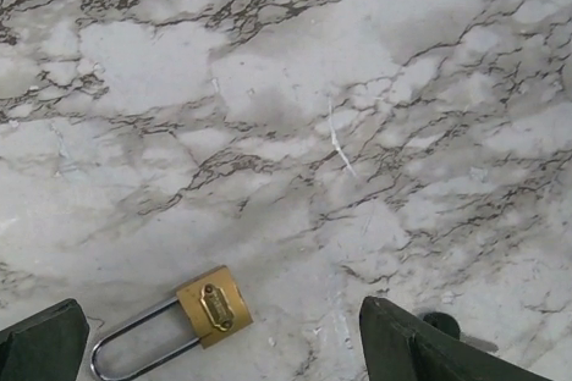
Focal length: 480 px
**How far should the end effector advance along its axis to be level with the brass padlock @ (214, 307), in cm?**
3.5 cm.

